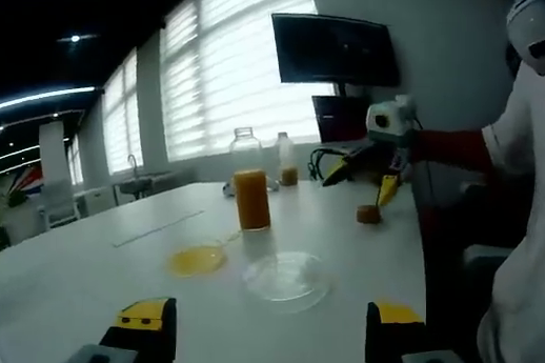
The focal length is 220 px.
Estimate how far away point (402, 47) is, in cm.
79.4
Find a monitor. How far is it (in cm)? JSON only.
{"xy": [319, 47], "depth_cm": 79.3}
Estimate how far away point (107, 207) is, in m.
2.362
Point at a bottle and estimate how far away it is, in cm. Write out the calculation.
Position in the image: (249, 179)
Opposite edges: (232, 180), (267, 177)
Size in the image = √((267 − 232)² + (180 − 177)²) = 35 px
Physical size ≈ 6.9 cm
Depth = focal length × physical size / size in the image = 220 × 6.9 / 35 = 43.4 cm
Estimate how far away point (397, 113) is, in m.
0.278
